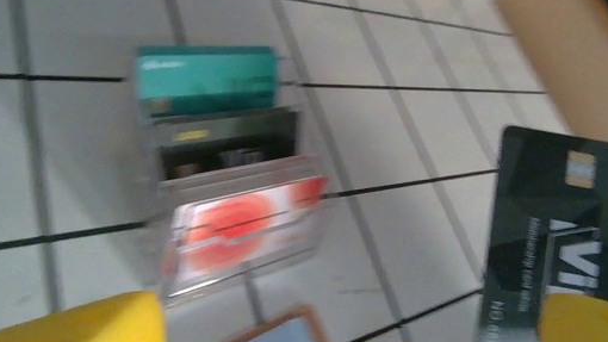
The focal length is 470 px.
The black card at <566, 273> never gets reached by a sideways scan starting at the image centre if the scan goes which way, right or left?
left
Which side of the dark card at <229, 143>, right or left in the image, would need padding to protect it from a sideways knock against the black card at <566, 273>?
right
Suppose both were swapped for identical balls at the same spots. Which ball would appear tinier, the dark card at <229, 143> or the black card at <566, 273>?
the dark card
